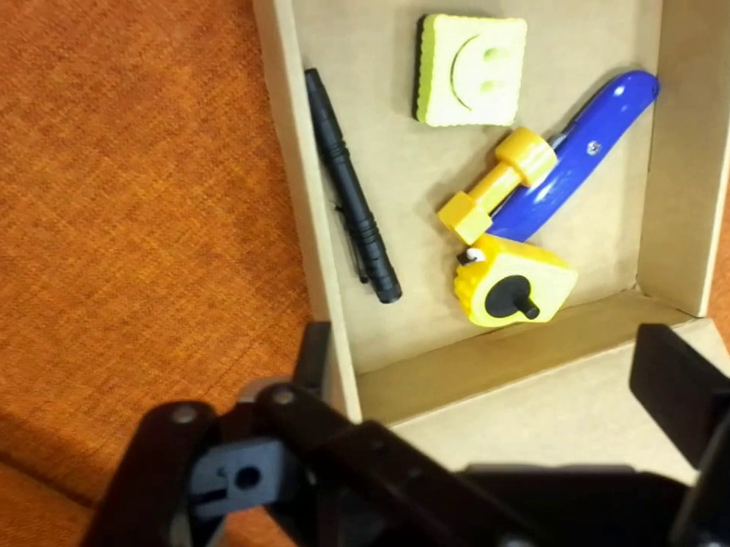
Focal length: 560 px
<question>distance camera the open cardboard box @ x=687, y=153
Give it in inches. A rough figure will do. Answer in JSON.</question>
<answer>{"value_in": 13}</answer>
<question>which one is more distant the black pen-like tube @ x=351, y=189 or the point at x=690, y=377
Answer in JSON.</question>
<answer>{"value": "black pen-like tube @ x=351, y=189"}</answer>
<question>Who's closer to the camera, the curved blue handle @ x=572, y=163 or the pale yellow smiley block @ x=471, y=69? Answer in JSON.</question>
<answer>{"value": "pale yellow smiley block"}</answer>
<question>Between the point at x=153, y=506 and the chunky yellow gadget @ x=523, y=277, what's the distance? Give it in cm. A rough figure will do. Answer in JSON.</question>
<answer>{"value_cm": 26}</answer>
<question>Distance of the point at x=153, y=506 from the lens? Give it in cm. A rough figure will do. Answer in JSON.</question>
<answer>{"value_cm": 9}</answer>
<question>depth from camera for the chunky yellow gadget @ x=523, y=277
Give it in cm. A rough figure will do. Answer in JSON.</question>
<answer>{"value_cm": 31}</answer>
